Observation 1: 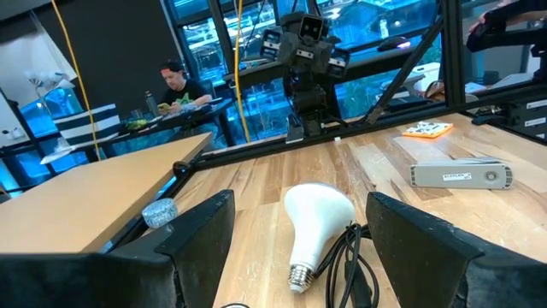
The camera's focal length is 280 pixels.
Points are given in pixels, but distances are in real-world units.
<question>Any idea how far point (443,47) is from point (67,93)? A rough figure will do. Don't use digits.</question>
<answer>Two hundred sixty-three centimetres.</answer>
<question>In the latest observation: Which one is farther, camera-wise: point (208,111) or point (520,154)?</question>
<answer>Point (208,111).</answer>
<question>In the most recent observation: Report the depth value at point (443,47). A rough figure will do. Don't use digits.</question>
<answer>Fifty-eight centimetres.</answer>
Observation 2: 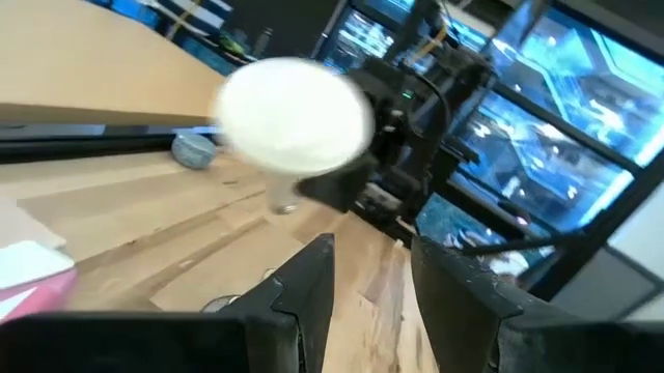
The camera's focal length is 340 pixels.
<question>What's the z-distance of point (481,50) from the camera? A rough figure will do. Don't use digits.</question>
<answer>Fifty-two centimetres.</answer>
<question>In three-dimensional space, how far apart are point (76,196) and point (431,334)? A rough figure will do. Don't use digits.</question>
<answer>Thirty-six centimetres.</answer>
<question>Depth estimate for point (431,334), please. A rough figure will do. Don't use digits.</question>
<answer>Nine centimetres.</answer>
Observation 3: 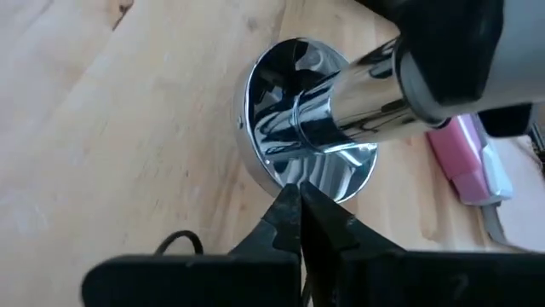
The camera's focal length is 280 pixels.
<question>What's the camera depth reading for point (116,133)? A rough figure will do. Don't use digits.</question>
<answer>Eighteen centimetres.</answer>
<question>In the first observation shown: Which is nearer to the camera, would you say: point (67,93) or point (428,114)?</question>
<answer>Point (428,114).</answer>
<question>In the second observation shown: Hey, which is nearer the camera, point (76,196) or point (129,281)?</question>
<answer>Point (129,281).</answer>
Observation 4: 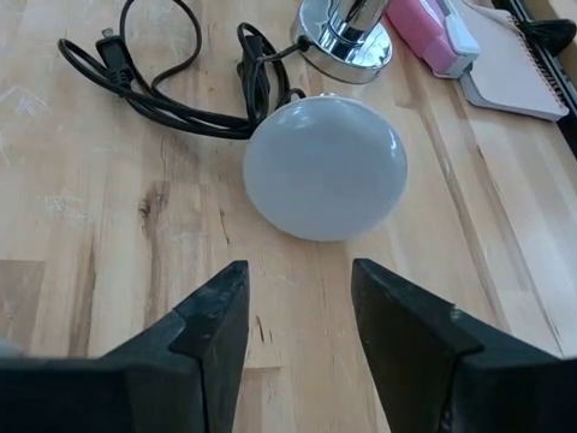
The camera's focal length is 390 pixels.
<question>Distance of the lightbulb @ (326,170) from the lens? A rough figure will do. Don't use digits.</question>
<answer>Twenty-three centimetres.</answer>
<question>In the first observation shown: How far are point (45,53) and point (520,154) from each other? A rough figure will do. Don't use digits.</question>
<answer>Two hundred eighty-five centimetres.</answer>
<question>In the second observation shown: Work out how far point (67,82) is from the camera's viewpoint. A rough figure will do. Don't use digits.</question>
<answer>Forty-eight centimetres.</answer>
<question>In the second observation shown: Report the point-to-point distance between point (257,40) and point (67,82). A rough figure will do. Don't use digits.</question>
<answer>Two hundred twelve centimetres.</answer>
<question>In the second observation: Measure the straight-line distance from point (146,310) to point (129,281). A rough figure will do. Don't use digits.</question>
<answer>Three centimetres.</answer>
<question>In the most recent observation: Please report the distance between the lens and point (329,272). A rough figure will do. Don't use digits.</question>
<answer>Twenty-six centimetres.</answer>
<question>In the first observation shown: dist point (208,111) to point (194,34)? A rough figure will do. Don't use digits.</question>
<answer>Eighty-four centimetres.</answer>
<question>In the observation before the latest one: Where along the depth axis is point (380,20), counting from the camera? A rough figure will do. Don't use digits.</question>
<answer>Thirty-nine centimetres.</answer>
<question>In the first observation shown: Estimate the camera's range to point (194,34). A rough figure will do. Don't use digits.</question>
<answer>Two hundred twenty-six centimetres.</answer>
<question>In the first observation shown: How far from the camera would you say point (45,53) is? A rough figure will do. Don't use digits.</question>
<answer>Two hundred eleven centimetres.</answer>
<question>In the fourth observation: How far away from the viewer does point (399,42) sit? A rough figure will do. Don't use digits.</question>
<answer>Forty-two centimetres.</answer>
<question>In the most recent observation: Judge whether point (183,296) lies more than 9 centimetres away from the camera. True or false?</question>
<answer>True.</answer>
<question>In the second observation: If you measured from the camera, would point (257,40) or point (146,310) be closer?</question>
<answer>Point (146,310).</answer>
